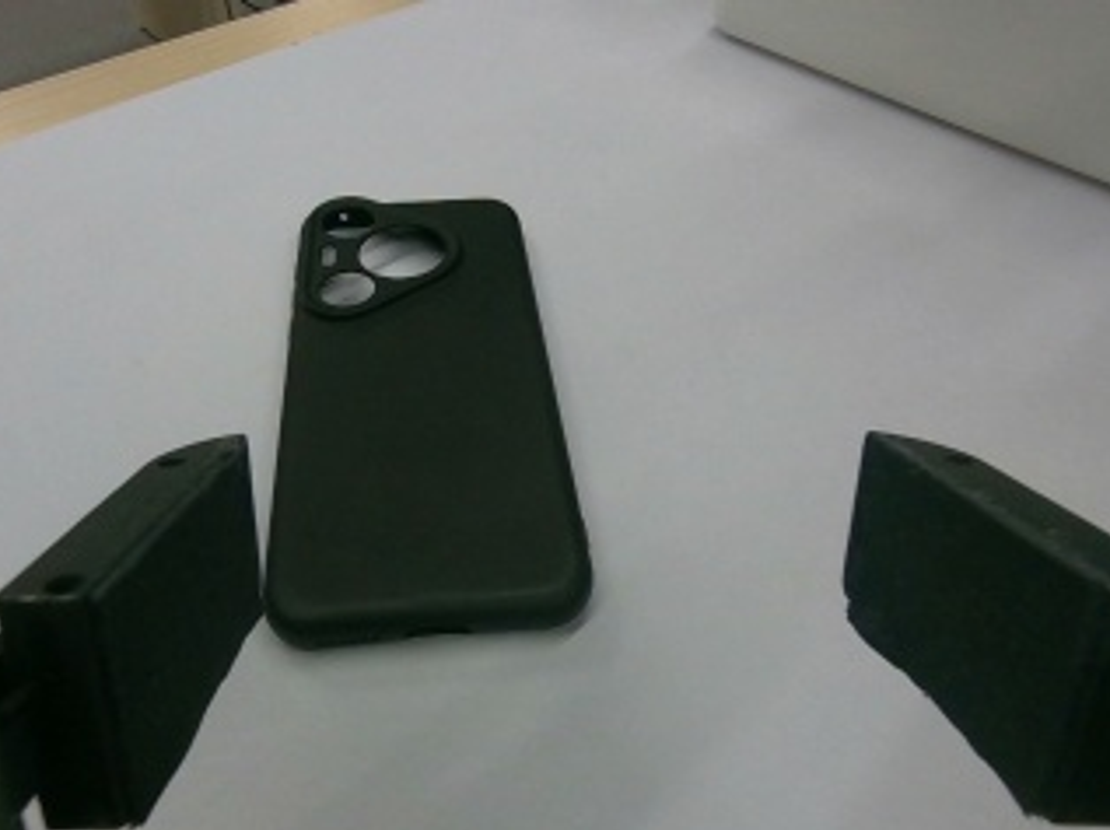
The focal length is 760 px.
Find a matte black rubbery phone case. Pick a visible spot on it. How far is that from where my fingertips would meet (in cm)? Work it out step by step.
Where the fingertips would meet: at (558, 471), depth ≈ 11.4 cm
Matte black rubbery phone case: at (428, 534), depth ≈ 18.6 cm
Ahead = object depth − fingertip depth = 18.6 − 11.4 = 7.2 cm
Right of the fingertips ≈ -2.5 cm
Down from the fingertips ≈ 2.0 cm
Distance = √(ahead² + right² + down²) = √(7.2² + (-2.5)² + 2.0²) = 7.9 cm
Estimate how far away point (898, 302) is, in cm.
26.1
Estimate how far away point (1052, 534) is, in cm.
6.1
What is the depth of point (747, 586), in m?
0.188
